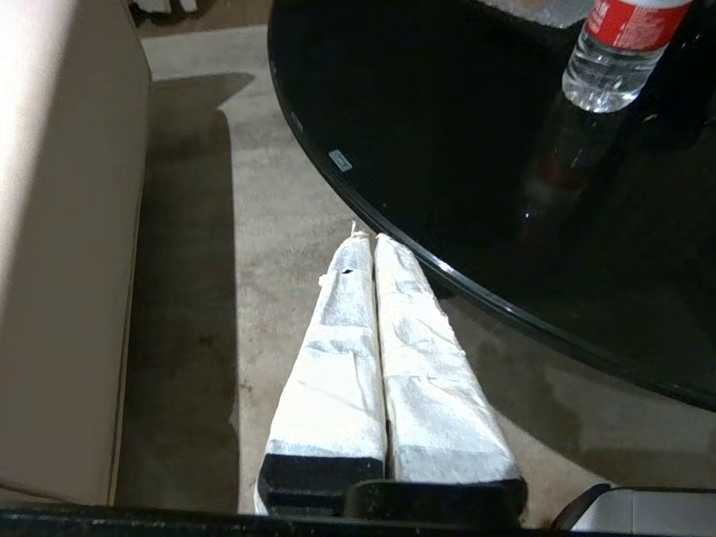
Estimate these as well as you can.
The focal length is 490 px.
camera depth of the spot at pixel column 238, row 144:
104.6 cm
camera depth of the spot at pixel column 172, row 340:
78.4 cm
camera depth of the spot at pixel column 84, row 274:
50.6 cm
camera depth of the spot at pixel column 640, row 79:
41.7 cm
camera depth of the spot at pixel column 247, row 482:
66.1 cm
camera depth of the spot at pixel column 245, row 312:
81.5 cm
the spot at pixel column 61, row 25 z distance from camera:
54.3 cm
